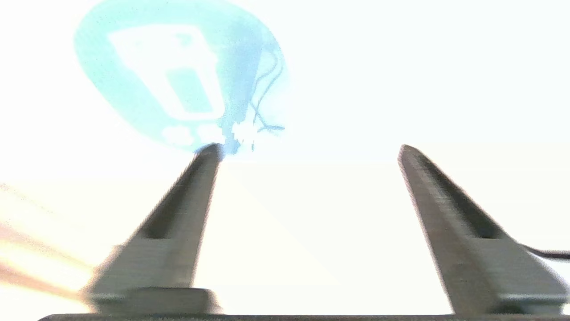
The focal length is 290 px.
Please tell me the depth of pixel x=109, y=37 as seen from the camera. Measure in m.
0.113 metres

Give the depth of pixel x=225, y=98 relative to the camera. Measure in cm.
14.4 centimetres

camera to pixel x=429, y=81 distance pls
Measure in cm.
13.7 centimetres

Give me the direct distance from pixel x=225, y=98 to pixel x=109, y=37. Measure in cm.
5.3 centimetres

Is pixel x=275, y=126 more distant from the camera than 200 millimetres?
no

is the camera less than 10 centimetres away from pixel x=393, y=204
no

